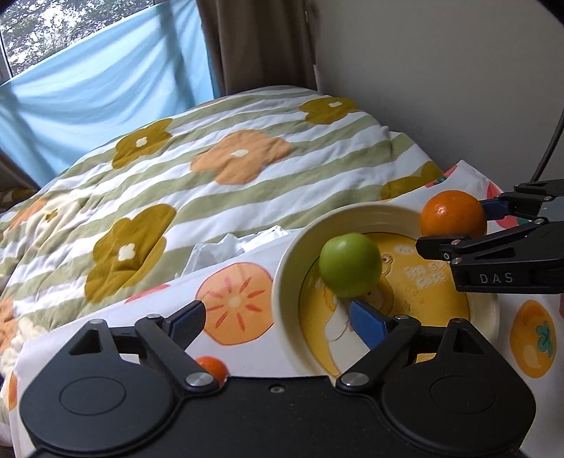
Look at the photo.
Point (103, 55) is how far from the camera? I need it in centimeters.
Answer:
Around 81.2 cm.
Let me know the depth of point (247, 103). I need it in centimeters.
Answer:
I'd say 93.3 cm.
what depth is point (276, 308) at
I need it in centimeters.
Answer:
Estimated at 19.1 cm.
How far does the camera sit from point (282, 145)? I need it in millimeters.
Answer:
Estimated at 728 mm.
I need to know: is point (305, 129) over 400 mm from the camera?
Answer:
Yes
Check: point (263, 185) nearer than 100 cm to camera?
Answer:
Yes
